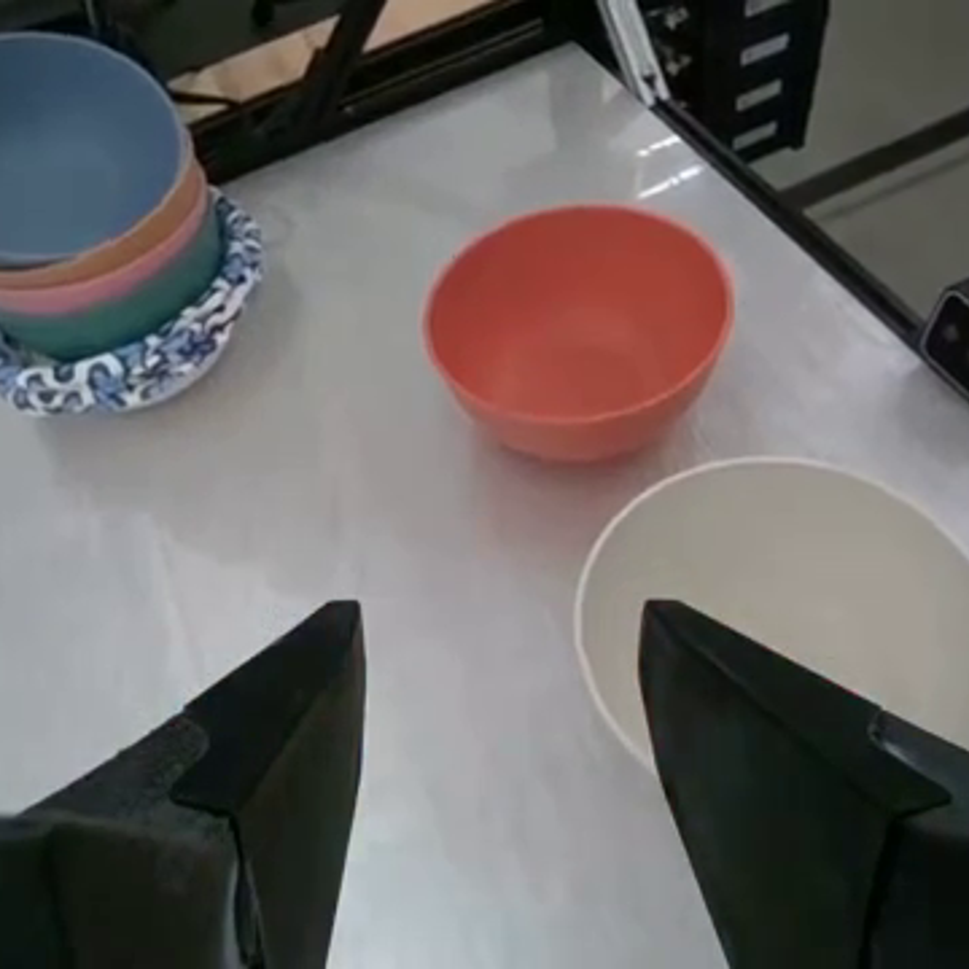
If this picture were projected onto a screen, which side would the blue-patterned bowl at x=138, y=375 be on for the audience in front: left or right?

left

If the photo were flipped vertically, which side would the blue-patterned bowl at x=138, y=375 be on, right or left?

left

